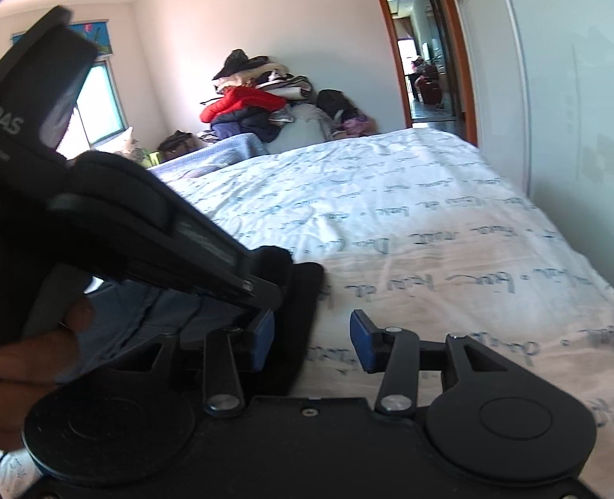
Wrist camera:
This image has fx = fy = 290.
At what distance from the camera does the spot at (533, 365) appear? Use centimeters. 11.5cm.
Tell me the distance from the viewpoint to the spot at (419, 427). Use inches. 1.9in.
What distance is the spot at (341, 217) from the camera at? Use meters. 0.342m.
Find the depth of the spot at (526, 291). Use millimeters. 161mm.
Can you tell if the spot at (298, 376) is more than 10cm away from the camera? Yes.
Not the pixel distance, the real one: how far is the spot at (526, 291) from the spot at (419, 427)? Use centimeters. 17.3cm.
